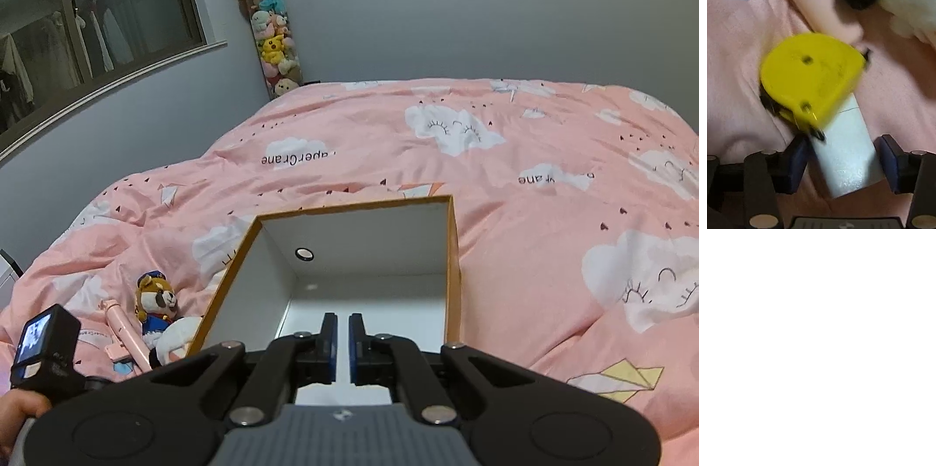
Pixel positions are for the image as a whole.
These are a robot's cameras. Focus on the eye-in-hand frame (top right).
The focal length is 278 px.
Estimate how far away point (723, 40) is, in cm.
12.1
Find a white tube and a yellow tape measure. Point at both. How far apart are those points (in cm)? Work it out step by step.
White tube: pixel (848, 154), depth: about 13.1 cm
Yellow tape measure: pixel (809, 79), depth: about 14.3 cm
Offset in the image plane: about 4.2 cm
Depth offset = 14.3 - 13.1 = 1.2 cm
Distance = sqrt(offset in the image plane^2 + depth offset^2) = sqrt(4.2^2 + 1.2^2) = 4.4 cm
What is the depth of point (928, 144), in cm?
17.6
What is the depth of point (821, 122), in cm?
13.3
